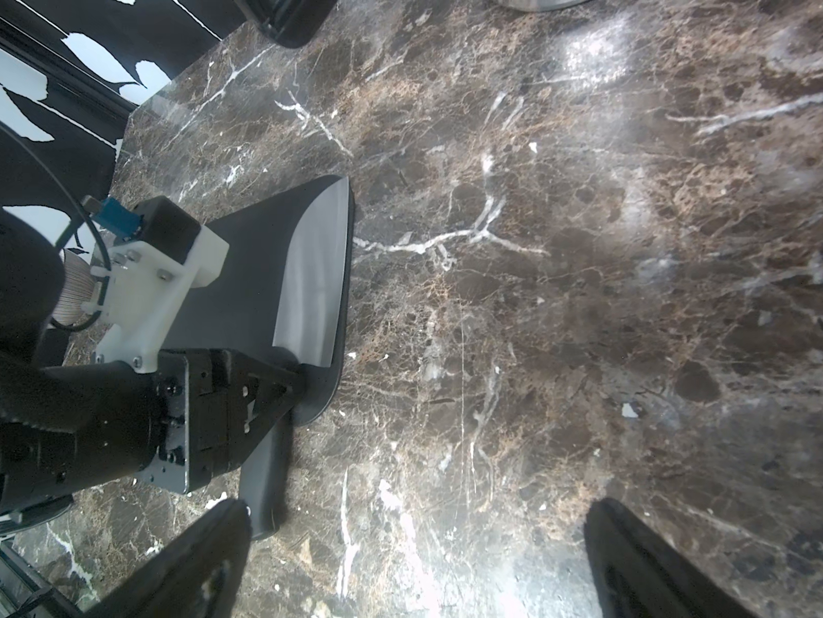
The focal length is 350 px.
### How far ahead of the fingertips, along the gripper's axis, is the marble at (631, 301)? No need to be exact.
approx. 4 in

